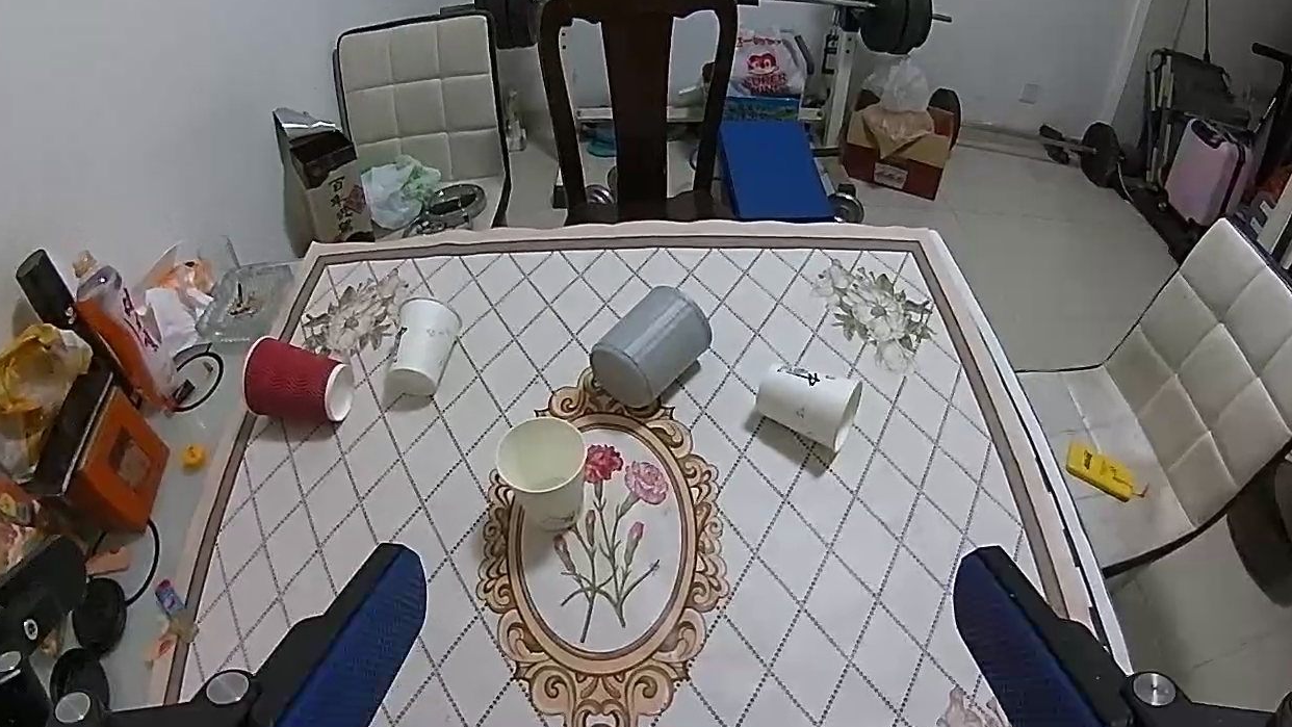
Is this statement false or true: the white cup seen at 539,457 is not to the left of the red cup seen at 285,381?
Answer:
true
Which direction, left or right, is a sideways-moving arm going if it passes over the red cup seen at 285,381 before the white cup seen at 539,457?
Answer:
right
